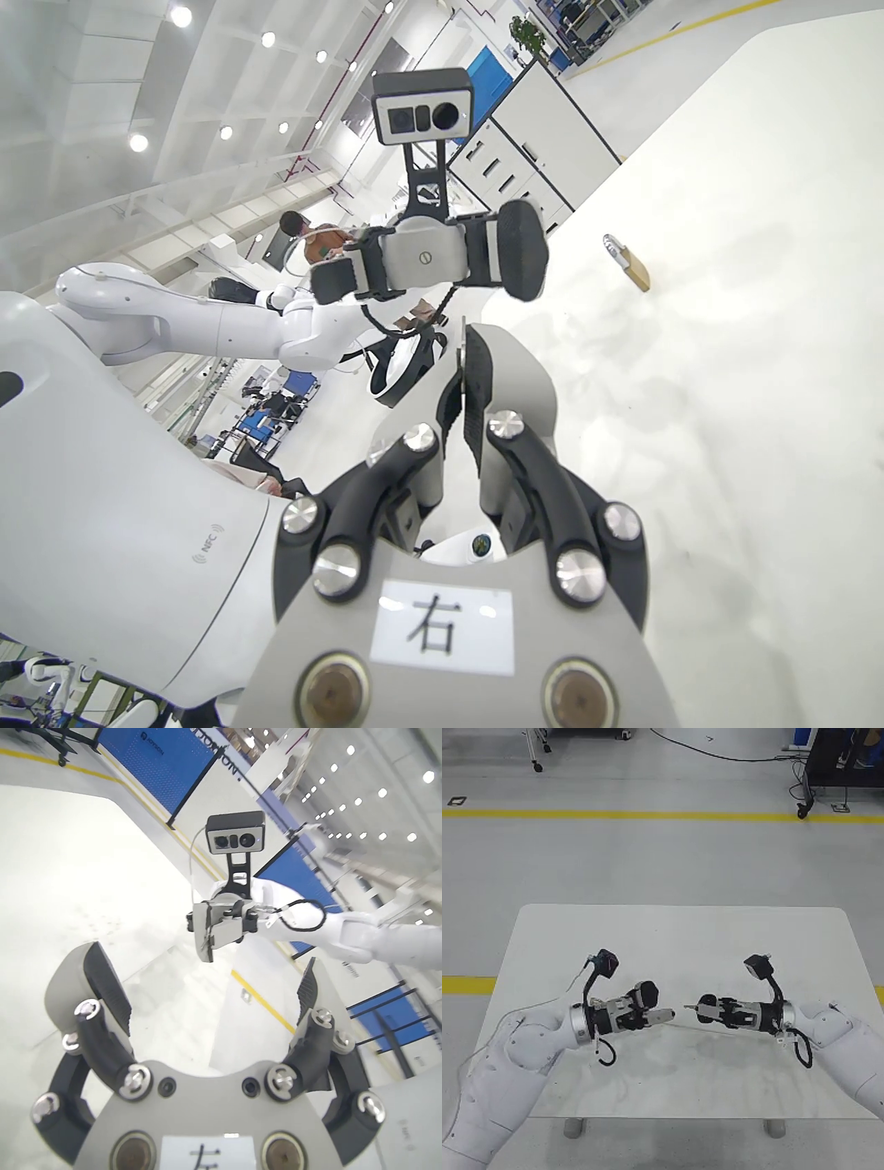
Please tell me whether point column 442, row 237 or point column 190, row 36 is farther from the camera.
Point column 190, row 36.

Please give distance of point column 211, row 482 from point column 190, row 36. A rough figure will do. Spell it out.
One hundred seventy-five inches.

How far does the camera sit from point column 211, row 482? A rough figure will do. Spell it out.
Fourteen inches.

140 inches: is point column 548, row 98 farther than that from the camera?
Nope.

